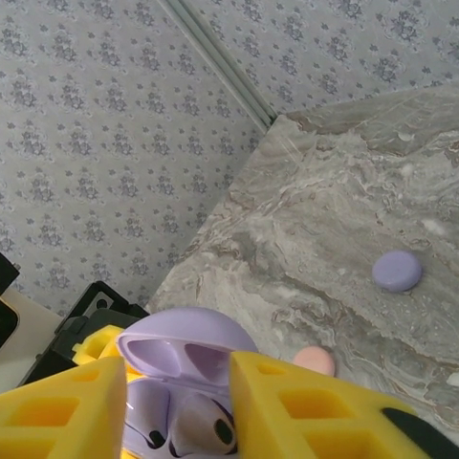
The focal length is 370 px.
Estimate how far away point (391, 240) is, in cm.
46.0
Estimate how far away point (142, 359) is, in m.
0.108
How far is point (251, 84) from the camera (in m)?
0.862
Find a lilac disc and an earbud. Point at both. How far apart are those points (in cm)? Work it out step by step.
Lilac disc: pixel (397, 272), depth: about 40.9 cm
Earbud: pixel (148, 397), depth: about 9.9 cm
Offset across the image: about 25.3 cm
Depth offset = 40.9 - 9.9 = 31.0 cm
Total distance = sqrt(offset across the image^2 + depth offset^2) = sqrt(25.3^2 + 31.0^2) = 40.0 cm
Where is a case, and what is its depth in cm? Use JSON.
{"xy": [180, 346], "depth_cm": 10.0}
